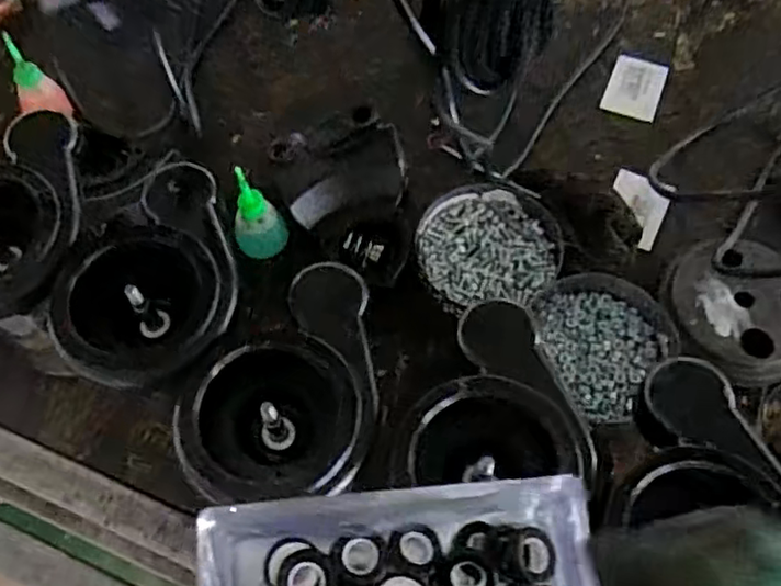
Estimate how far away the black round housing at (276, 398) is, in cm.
47.9
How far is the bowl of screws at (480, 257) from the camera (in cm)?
68.9
